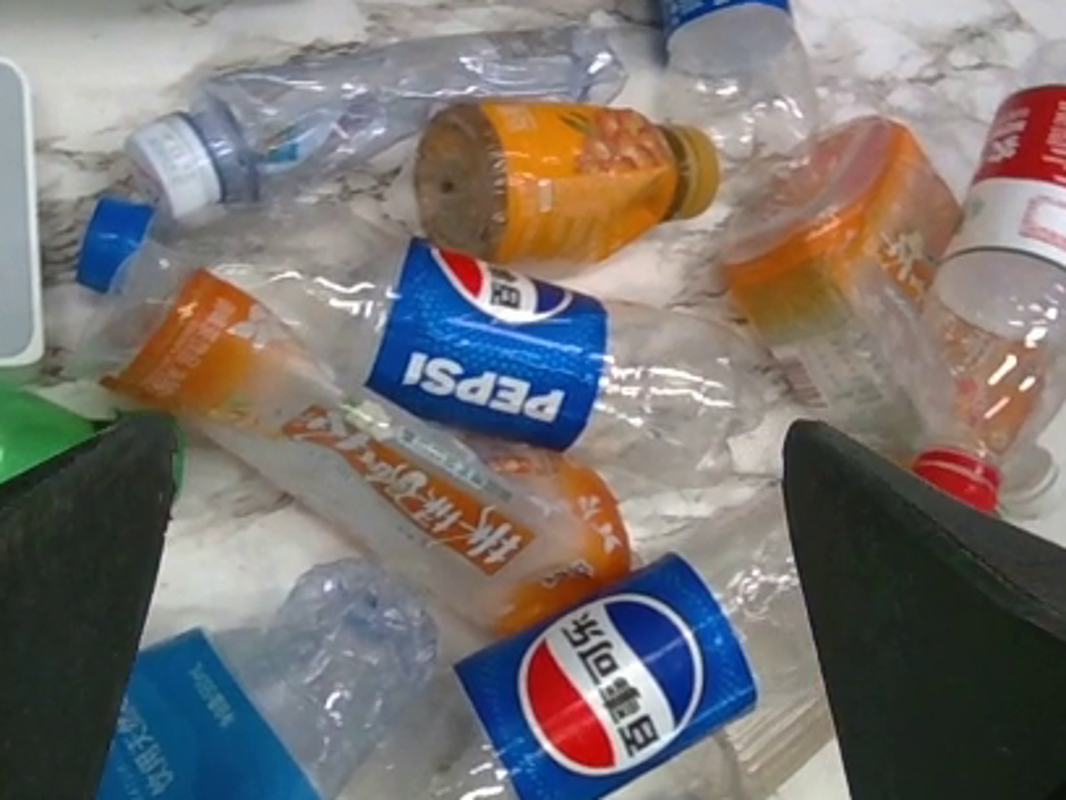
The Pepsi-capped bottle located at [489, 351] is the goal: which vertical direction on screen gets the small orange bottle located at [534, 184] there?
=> down
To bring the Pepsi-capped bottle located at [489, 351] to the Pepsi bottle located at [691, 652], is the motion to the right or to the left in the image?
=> right
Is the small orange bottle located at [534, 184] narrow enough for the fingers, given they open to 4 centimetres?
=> no
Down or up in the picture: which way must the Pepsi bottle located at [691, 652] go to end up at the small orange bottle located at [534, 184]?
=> up
